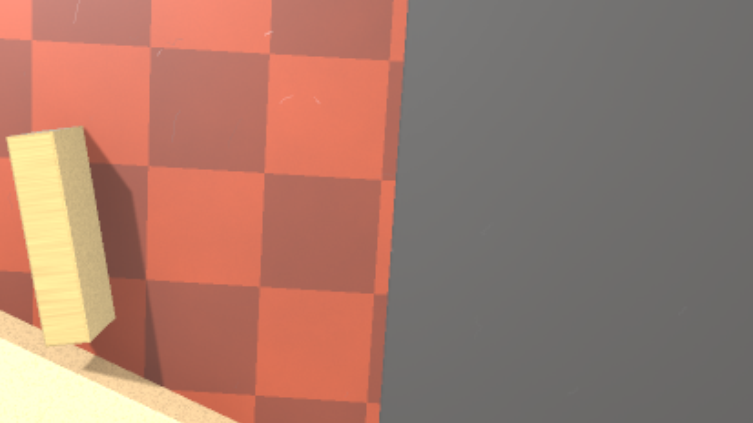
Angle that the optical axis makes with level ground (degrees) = 81 degrees
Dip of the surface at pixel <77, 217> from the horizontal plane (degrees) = 89 degrees
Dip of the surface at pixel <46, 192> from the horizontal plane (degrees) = 0 degrees
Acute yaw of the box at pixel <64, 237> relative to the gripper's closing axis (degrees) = 84 degrees
